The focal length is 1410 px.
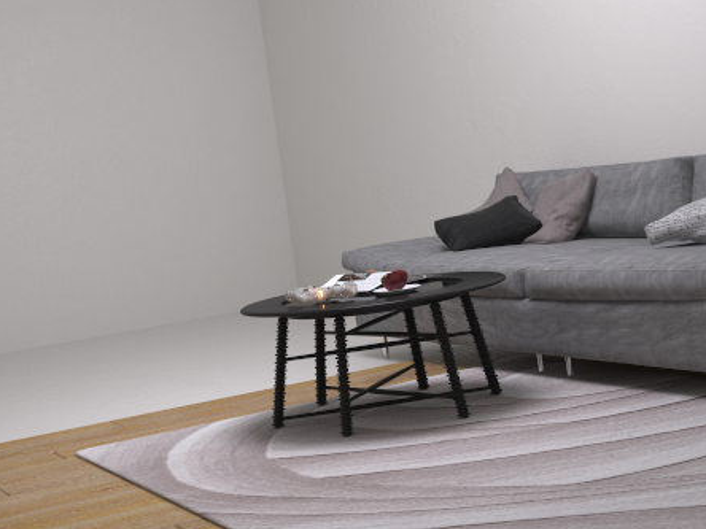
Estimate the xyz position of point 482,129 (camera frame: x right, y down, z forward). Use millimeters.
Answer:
(691, -725, 7567)

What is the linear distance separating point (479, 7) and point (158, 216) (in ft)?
10.4

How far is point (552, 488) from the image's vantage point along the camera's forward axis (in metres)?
3.64

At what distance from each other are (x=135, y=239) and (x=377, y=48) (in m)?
2.27

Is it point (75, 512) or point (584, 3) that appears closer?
point (75, 512)

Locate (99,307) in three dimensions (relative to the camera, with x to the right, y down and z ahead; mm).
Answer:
(-1713, 290, 9459)

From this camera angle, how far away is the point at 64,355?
857 centimetres

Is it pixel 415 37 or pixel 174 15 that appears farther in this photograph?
pixel 174 15

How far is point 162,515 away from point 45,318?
5595mm

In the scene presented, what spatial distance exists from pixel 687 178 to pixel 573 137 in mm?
1246

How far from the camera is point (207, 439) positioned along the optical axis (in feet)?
16.2

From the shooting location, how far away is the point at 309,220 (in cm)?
975

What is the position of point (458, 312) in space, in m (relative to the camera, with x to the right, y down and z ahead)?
(0.43, 0.19, 5.77)

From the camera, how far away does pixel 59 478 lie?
183 inches

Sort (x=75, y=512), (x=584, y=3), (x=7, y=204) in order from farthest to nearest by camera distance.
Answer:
(x=7, y=204)
(x=584, y=3)
(x=75, y=512)

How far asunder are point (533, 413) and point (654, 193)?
1.50m

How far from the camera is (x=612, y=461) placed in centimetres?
385

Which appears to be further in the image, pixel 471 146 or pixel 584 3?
pixel 471 146

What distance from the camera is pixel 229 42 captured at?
389 inches

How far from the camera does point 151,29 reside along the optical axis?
962 centimetres

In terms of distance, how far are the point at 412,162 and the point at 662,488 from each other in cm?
496

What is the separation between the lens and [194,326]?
365 inches

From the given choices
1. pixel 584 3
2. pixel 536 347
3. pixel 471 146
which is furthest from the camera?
pixel 471 146
